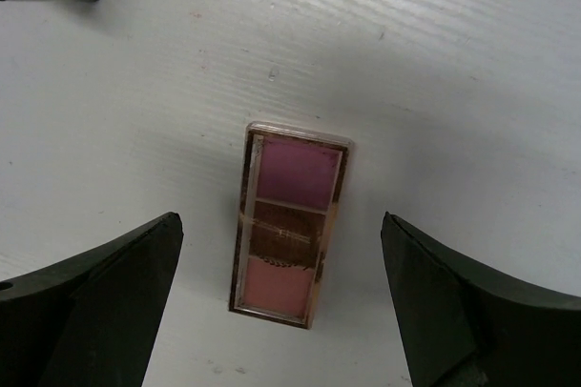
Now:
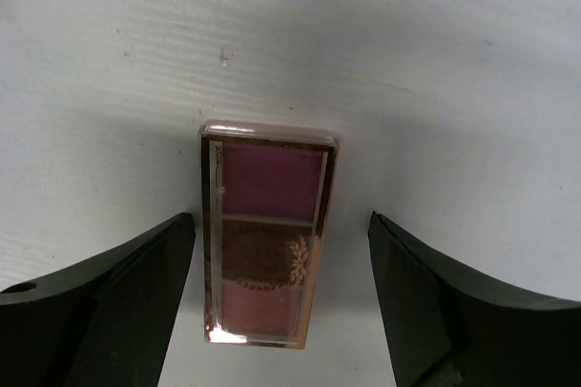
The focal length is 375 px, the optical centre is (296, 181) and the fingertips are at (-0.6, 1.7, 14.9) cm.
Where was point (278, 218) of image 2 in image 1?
[299, 204]
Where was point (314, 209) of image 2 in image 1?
[329, 199]
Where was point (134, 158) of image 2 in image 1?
[196, 147]
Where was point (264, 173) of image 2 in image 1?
[292, 164]
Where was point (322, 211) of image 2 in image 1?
[335, 201]
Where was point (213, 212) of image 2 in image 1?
[249, 193]
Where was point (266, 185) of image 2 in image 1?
[293, 174]
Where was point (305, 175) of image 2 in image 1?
[324, 169]
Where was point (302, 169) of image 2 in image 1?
[322, 163]
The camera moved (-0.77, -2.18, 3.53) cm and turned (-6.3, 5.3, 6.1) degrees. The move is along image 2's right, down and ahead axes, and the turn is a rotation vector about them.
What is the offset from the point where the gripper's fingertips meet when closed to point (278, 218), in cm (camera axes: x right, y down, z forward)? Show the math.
In image 1: (299, 204)
Lens distortion: small
Without the rotation = (299, 204) rotated by (6.3, -5.3, -6.1) degrees = (265, 164)
Shift in y = 164 - 218 = -54 px
Pixels from centre = 164 - 181 = -17 px
Depth = (focal length * move down - pixels from centre * move ahead) / shift = (375 * (-2.18) - (-17) * 3.53) / (-54) = (-817.5 - (-60.01)) / (-54) = -757.49 / (-54) = 14.0 cm
Right of the camera = (x - centre x) * depth / focal length = (278 - 296) * 14.0 / 375 = -0.7 cm
Down from the camera = (y - centre y) * depth / focal length = (218 - 181) * 14.0 / 375 = 1.4 cm
From the fingertips = (right, down, depth) - fingertips = (-0.7, 1.4, 14.0) - (-0.6, 1.7, 14.9) = (-0.1, -0.3, -0.9) cm
Is that point where the fingertips would close? yes
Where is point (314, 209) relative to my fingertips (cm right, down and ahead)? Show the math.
In image 1: (329, 199)
Lens distortion: small
Without the rotation = (329, 199) rotated by (6.3, -5.3, -6.1) degrees = (294, 156)
Shift in y = 156 - 209 = -53 px
Pixels from centre = 156 - 181 = -25 px
Depth = (focal length * move down - pixels from centre * move ahead) / shift = (375 * (-2.18) - (-25) * 3.53) / (-53) = (-817.5 - (-88.25)) / (-53) = -729.25 / (-53) = 13.8 cm
Right of the camera = (x - centre x) * depth / focal length = (314 - 296) * 13.8 / 375 = 0.7 cm
Down from the camera = (y - centre y) * depth / focal length = (209 - 181) * 13.8 / 375 = 1.0 cm
From the fingertips = (right, down, depth) - fingertips = (0.7, 1.0, 13.8) - (-0.6, 1.7, 14.9) = (1.3, -0.7, -1.1) cm
Is that point where the fingertips would close? maybe
